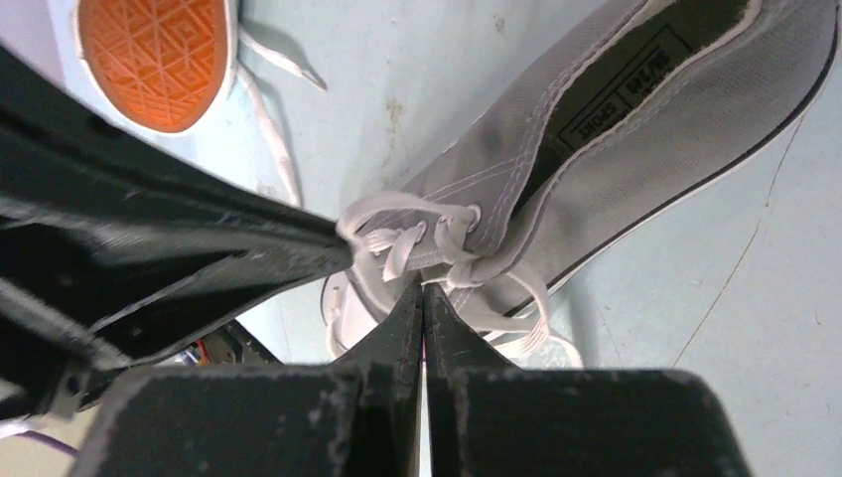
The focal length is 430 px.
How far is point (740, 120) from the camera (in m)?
0.116
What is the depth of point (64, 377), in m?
0.124
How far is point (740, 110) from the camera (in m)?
0.115
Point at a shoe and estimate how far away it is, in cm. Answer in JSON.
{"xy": [670, 86], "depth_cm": 11.2}
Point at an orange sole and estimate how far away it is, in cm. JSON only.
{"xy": [153, 40], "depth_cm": 26.3}
